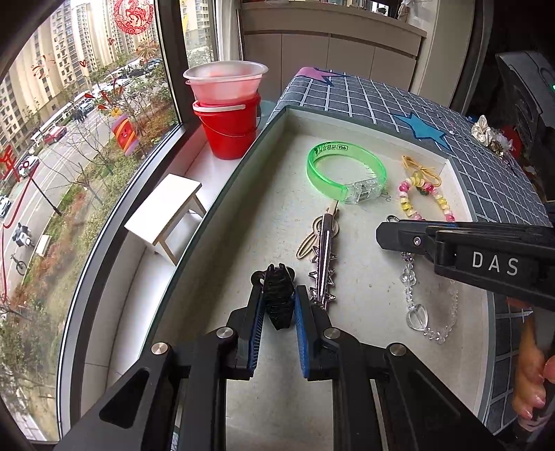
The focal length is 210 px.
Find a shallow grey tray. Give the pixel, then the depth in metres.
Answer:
(243, 167), 0.152 metres

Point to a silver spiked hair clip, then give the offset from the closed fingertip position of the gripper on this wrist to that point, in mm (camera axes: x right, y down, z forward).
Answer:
(324, 264), offset (29, -17, 5)

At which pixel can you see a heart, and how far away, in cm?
[416,317], 12.0 cm

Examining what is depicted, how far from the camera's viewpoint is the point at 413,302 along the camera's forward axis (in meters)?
0.13

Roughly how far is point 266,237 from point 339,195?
0.07 meters

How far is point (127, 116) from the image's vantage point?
590 millimetres

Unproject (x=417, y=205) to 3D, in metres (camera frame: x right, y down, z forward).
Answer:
(0.134, -0.030, 0.176)

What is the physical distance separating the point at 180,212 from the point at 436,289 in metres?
0.71

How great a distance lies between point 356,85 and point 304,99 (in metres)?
0.20

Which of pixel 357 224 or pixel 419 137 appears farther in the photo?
pixel 419 137

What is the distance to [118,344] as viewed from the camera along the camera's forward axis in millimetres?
556

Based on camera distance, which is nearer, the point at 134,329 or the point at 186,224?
the point at 134,329

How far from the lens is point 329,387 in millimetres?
100

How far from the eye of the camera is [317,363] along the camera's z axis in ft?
0.22

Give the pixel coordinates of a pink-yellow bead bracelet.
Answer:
(423, 198)

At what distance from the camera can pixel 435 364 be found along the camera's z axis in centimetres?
10.0

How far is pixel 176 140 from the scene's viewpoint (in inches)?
35.54

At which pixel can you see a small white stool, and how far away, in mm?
(167,215), 636 mm

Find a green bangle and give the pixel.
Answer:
(347, 167)

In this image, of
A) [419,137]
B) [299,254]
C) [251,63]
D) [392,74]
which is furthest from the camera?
[392,74]

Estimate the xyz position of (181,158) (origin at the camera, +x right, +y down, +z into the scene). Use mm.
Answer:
(-504, -405, 965)

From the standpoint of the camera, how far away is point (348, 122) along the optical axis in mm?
206

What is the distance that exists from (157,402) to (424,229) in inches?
5.74
